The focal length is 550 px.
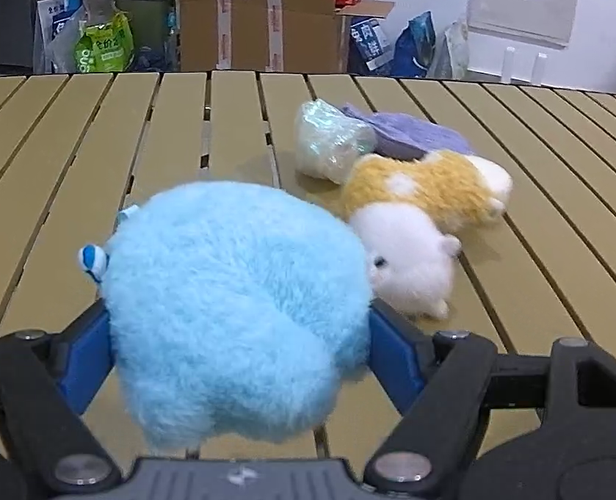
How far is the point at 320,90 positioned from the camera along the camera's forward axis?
622 millimetres

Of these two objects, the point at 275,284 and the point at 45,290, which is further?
the point at 45,290

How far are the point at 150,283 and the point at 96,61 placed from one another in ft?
6.188

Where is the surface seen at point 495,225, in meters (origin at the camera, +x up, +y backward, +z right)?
(0.016, -0.415, 0.147)

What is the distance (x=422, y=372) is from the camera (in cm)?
11.3

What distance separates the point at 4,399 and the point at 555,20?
2248 millimetres

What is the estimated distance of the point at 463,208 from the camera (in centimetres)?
35.1

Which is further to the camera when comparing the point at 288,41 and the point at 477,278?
the point at 288,41

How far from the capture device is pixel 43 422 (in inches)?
2.76

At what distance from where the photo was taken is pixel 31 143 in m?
0.470

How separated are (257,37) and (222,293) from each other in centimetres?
159.7

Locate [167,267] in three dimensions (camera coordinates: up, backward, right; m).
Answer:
(-0.005, -0.134, -0.035)

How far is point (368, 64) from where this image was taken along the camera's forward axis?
6.309ft

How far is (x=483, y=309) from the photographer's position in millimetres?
336

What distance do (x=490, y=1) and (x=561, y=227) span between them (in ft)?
5.923

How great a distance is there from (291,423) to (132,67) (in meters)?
2.075

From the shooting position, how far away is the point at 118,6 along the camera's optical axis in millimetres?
1890

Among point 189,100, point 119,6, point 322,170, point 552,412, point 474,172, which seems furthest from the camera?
point 119,6

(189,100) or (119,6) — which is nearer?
(189,100)

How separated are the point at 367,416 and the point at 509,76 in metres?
2.006

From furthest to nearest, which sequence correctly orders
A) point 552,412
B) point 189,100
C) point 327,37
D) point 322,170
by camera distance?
point 327,37
point 189,100
point 322,170
point 552,412

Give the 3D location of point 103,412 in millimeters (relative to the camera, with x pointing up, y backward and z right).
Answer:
(-83, -249, -98)

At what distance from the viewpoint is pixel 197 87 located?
1.985 feet
